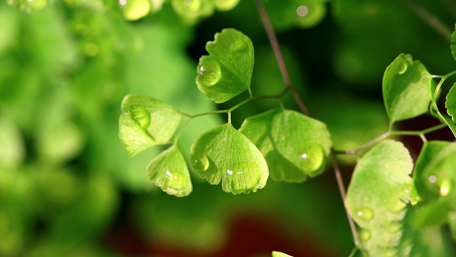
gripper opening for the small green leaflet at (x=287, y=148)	12 millimeters
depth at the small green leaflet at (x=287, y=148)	56 millimeters
